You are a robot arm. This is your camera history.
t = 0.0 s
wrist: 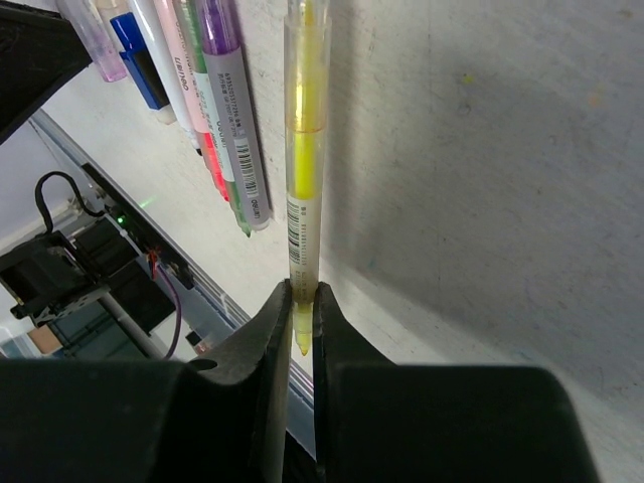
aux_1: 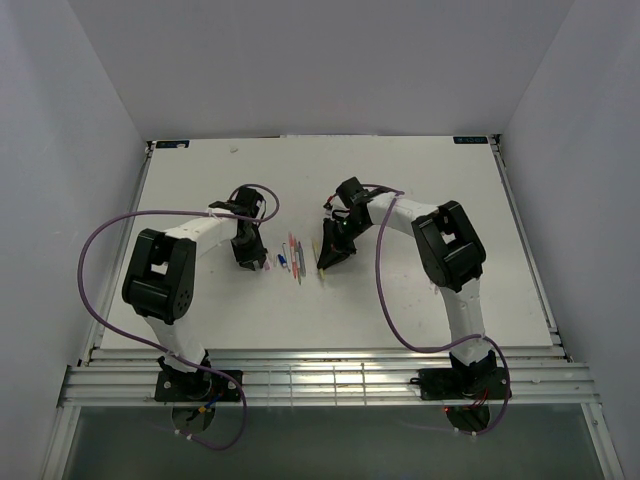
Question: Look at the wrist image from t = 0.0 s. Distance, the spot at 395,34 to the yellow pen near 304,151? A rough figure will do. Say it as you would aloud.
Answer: Thirty-six millimetres.

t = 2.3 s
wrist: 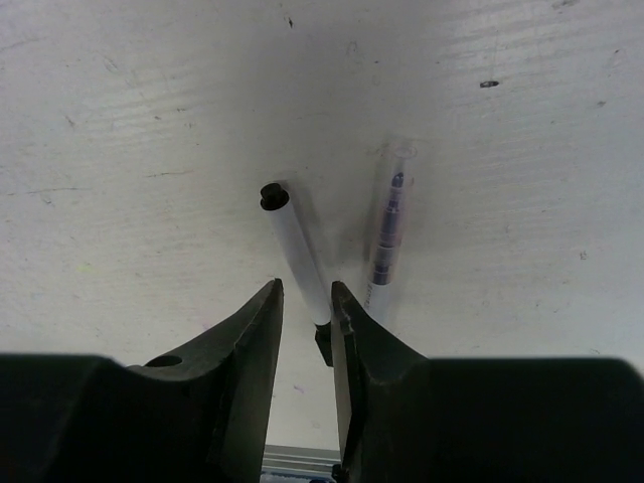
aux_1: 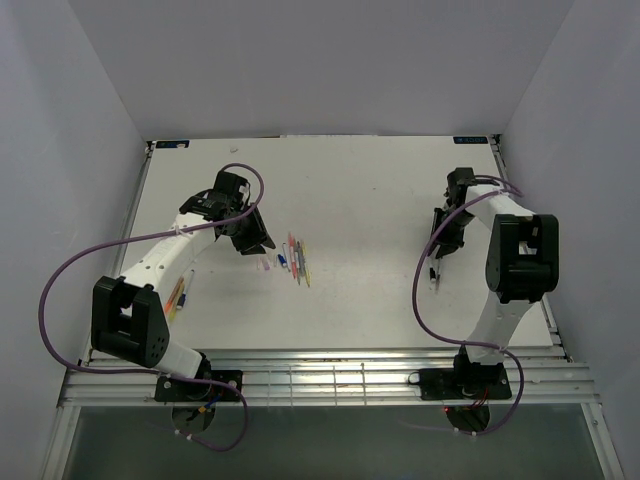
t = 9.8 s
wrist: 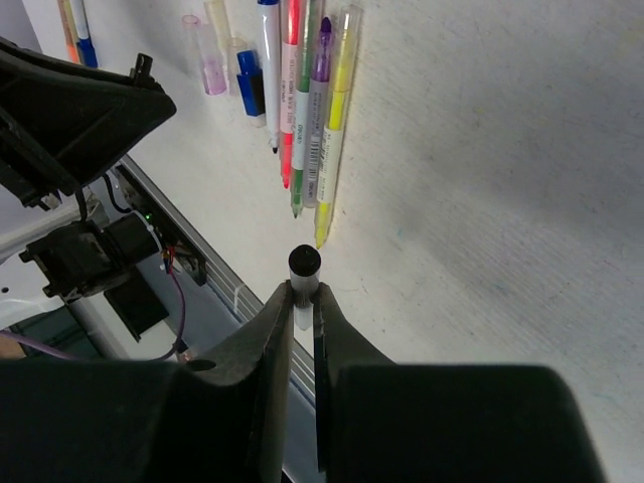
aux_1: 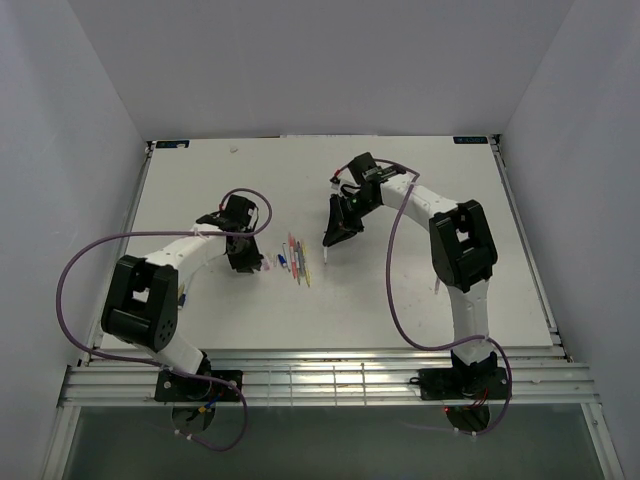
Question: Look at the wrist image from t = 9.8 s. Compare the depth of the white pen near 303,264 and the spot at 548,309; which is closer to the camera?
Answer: The white pen near 303,264.

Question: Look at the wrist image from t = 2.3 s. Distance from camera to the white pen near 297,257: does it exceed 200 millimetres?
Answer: No.

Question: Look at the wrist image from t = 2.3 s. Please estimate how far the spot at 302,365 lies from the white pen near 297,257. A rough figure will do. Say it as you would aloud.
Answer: One hundred three millimetres.

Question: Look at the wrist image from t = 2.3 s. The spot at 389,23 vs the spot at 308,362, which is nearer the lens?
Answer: The spot at 389,23.

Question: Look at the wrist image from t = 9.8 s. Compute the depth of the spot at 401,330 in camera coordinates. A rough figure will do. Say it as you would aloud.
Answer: Two hundred fifty-three millimetres.

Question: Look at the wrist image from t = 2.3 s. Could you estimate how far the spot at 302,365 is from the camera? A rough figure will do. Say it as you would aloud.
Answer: Two hundred twenty-nine millimetres.

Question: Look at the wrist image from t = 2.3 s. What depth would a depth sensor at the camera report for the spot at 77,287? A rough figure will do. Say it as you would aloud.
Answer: Two hundred five millimetres.

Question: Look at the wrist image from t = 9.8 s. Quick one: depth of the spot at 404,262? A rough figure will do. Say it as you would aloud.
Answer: Two hundred sixteen millimetres.

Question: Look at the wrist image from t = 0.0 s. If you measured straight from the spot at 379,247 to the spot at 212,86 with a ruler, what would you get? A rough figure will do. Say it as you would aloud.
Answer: Seventy-three millimetres.

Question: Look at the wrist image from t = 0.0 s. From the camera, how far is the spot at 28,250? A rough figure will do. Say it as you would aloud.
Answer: Four hundred three millimetres.

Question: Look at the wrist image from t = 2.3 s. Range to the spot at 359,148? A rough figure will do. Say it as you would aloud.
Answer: One hundred nineteen millimetres.

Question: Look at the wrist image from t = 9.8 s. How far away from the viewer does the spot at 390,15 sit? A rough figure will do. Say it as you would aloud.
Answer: One hundred forty-nine millimetres.

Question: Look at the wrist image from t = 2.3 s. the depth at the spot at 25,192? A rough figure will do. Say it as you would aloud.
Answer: One hundred fifty-seven millimetres.

